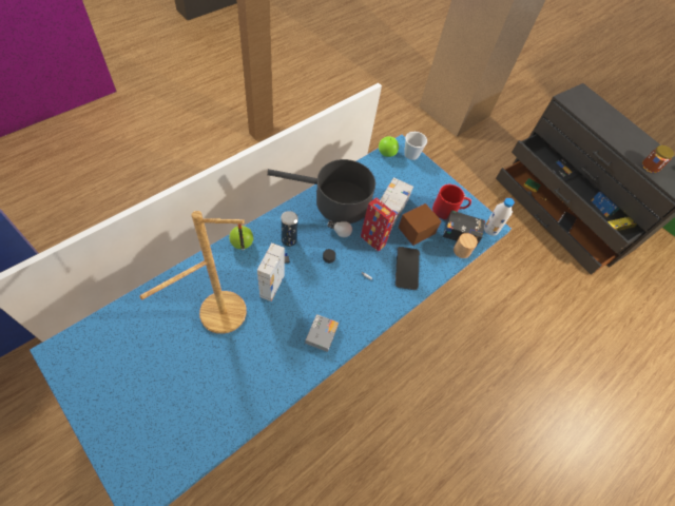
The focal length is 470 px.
the cylinder seen at (465, 246) depth (from camera): 154 cm.
the can seen at (289, 228) depth (from camera): 146 cm.
the bulb seen at (341, 228) depth (from camera): 156 cm.
the cup seen at (415, 141) depth (from camera): 182 cm.
the surface at (504, 21) depth (from camera): 239 cm.
